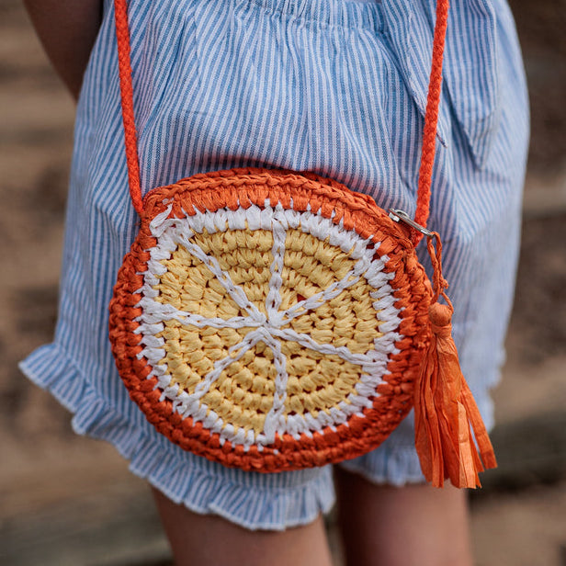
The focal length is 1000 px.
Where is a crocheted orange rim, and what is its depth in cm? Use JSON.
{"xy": [270, 318], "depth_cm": 49.4}
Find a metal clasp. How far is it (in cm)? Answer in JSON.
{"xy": [409, 221], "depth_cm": 47.7}
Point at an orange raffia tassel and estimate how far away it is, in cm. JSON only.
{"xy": [447, 401], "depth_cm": 49.5}
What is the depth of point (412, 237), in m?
0.489
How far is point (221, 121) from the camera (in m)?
0.474
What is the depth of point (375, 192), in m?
0.494
